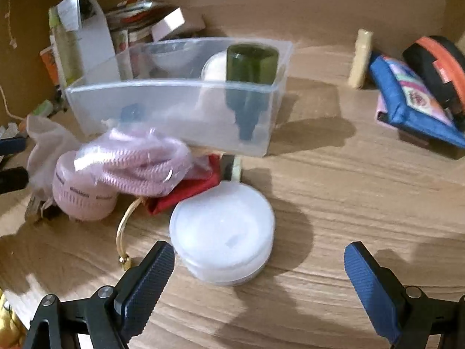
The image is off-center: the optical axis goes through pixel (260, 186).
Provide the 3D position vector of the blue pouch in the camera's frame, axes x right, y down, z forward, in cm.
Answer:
(16.9, -7.9, 19.5)
